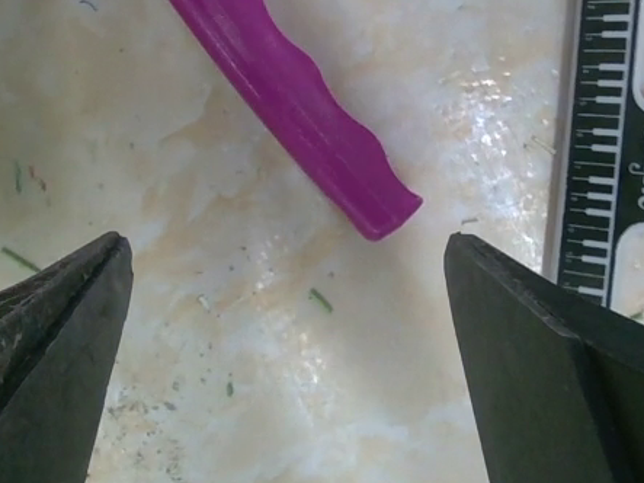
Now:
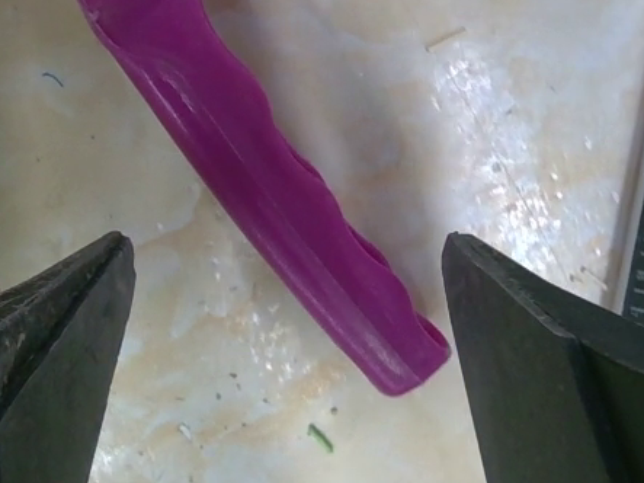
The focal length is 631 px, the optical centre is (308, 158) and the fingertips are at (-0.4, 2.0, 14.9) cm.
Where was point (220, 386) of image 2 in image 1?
[232, 258]
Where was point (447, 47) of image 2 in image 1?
out of view
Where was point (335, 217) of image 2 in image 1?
[327, 98]
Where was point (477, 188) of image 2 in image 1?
[439, 73]
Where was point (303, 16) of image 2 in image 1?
out of view
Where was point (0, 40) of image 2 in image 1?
out of view
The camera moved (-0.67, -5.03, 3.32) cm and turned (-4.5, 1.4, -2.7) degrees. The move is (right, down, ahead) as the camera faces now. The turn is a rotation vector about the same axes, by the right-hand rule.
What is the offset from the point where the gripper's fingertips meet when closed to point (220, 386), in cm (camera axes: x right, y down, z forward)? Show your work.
Match in image 1: (232, 258)
Lens distortion: small
Without the rotation = (232, 258) rotated by (4.5, -1.4, 2.7) degrees = (214, 204)
Shift in y = 204 − 386 = -182 px
Pixels from centre = 204 − 158 = 46 px
Depth = (focal length × move down − pixels from centre × move ahead) ÷ shift = (631 × (-5.03) − 46 × 3.32) ÷ (-182) = (-3173.93 − 152.72) ÷ (-182) = -3326.65 ÷ (-182) = 18.3 cm
Right of the camera = (x − centre x) × depth ÷ focal length = (220 − 308) × 18.3 ÷ 631 = -2.6 cm
Down from the camera = (y − centre y) × depth ÷ focal length = (386 − 158) × 18.3 ÷ 631 = 6.6 cm
From the fingertips = (right, down, depth) − fingertips = (-2.6, 6.6, 18.3) − (-0.4, 2.0, 14.9) = (-2.2, 4.6, 3.4) cm
Between the fingers? no
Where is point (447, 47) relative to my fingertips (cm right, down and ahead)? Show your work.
Match in image 1: out of view, so can't triangulate
Depth ≈ 16.7 cm
Right of the camera = (x − centre x) × depth ÷ focal length = (447 − 308) × 16.7 ÷ 631 = 3.7 cm
Down from the camera = (y − centre y) × depth ÷ focal length = (47 − 158) × 16.7 ÷ 631 = -2.9 cm
From the fingertips = (right, down, depth) − fingertips = (3.7, -2.9, 16.7) − (-0.4, 2.0, 14.9) = (4.1, -4.9, 1.8) cm
Between the fingers? no
